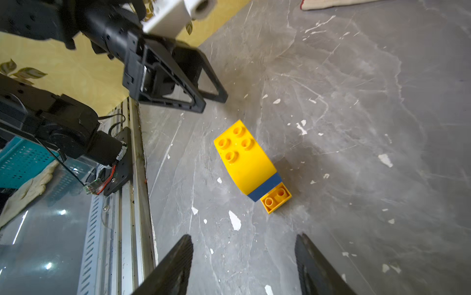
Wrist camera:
<question>Is the plain yellow oblong plastic brick located at (251, 168)'s width bigger than 7 cm?</question>
<answer>No</answer>
<question>Quick one: depth of the plain yellow oblong plastic brick located at (251, 168), in centimeters? No need to be exact. Digits only.</question>
<answer>13</answer>
<question>How long is the plain yellow oblong plastic brick located at (251, 168) please, in centimeters? No need to be exact. Digits only.</question>
<answer>6</answer>
